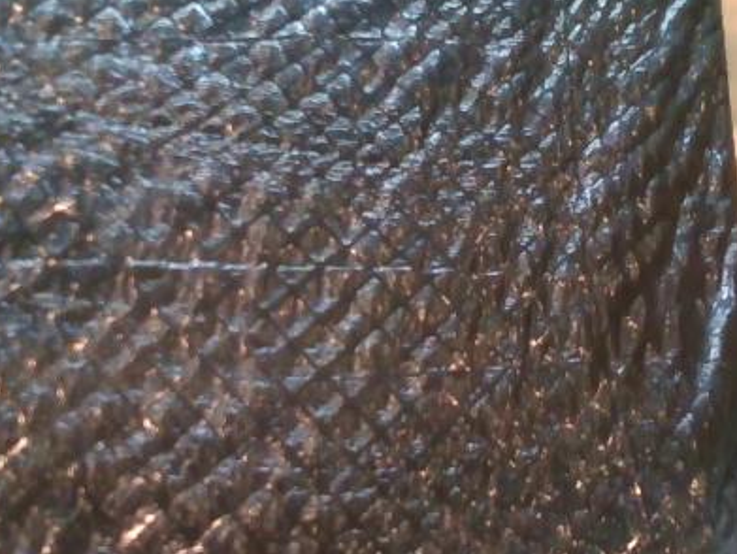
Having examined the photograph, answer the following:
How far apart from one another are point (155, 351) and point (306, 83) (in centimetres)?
7.8

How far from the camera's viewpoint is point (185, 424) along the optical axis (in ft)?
0.738

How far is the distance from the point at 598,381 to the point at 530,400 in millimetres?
18

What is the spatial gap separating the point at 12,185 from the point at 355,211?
74 millimetres

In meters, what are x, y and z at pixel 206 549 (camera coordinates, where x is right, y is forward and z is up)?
(-0.031, 0.216, -0.052)

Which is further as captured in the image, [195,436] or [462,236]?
[462,236]

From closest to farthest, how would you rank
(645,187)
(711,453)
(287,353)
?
(287,353) < (711,453) < (645,187)

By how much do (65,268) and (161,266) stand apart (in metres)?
0.019

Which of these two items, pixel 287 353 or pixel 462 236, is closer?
pixel 287 353

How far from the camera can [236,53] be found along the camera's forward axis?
269 mm

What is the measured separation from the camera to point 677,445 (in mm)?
260

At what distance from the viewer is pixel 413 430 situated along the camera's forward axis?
0.784ft

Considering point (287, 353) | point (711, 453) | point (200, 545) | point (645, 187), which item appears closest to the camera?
point (200, 545)

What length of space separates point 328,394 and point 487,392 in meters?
0.036

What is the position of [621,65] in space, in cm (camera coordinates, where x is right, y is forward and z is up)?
(6.7, 31.1, 5.6)

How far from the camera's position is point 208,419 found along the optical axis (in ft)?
0.743

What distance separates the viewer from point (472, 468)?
240mm

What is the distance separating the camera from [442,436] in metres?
0.241

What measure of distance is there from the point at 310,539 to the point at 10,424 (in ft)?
0.201

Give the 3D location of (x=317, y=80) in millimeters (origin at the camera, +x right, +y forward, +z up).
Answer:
(-12, 273, 46)

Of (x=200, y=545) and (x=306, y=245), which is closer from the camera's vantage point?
(x=200, y=545)

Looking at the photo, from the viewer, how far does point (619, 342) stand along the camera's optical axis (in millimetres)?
267

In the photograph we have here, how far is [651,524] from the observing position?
24.9cm
